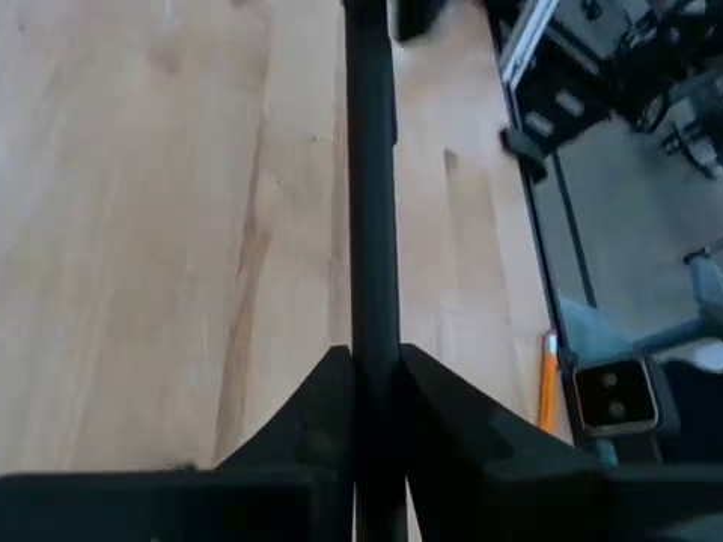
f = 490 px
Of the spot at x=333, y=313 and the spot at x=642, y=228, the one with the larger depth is the spot at x=642, y=228.
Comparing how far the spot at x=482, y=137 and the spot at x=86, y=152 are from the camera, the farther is the spot at x=482, y=137.
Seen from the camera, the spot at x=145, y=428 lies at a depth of 16.3 cm.
